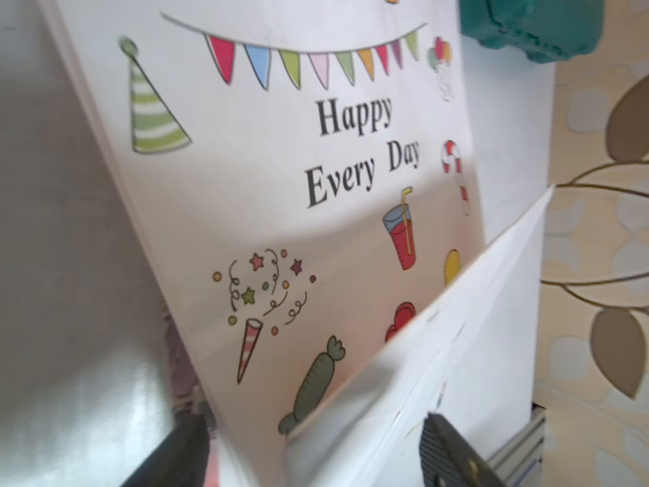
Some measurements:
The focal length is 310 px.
1. How far in the gripper's pointing direction does the folded paper bag located at [306, 169] lie beyond the fingertips?
A) 27.7 in
B) 13.4 in
C) 3.2 in
D) 6.5 in
C)
2. what's the in-plane offset to the folded paper bag located at [306, 169] from the tool tip's line
A) 0.2 in to the left; 2.2 in up
B) 0.2 in to the left; 2.2 in down
A)
